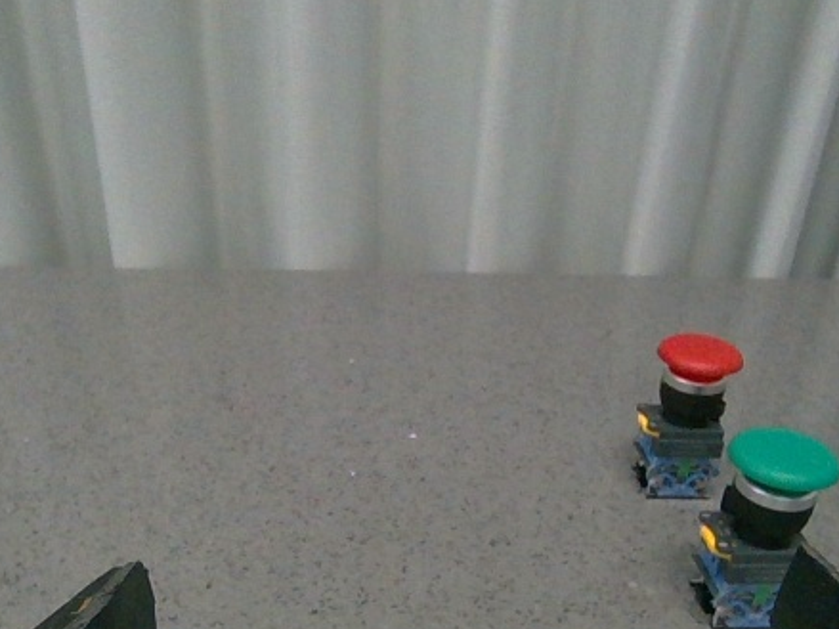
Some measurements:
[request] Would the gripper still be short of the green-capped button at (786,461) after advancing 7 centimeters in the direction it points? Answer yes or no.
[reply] Yes.
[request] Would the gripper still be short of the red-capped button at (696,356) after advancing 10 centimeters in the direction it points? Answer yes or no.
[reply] Yes.
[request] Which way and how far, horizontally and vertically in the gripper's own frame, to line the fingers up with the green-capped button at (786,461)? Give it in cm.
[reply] right by 13.5 / down by 7.9
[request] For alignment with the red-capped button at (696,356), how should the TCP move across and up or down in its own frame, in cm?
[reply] right by 13.5 / down by 8.0
